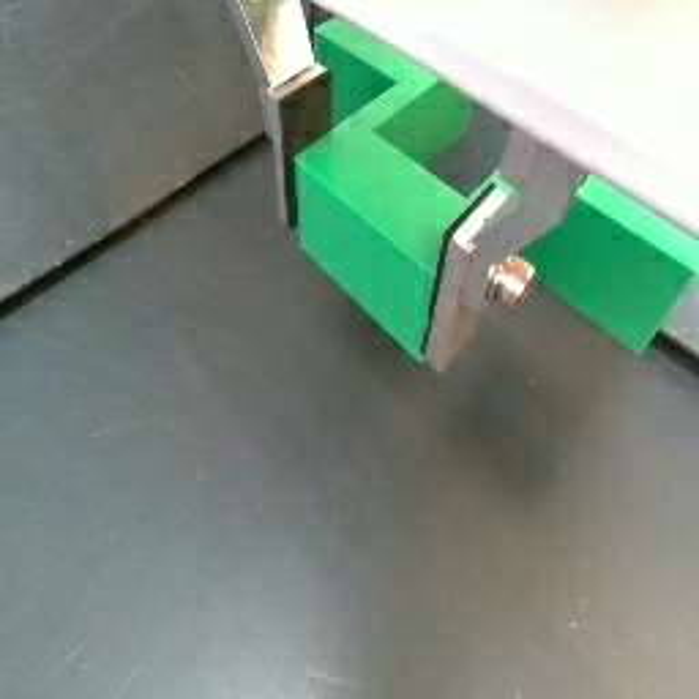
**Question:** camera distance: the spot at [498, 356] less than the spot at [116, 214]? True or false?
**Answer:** true

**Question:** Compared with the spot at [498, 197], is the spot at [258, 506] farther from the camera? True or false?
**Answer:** true

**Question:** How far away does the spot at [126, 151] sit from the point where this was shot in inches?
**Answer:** 9.6

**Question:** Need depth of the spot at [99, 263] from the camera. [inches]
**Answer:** 9.3

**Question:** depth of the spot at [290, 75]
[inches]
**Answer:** 5.7

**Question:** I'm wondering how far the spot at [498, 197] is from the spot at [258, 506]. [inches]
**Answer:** 4.7

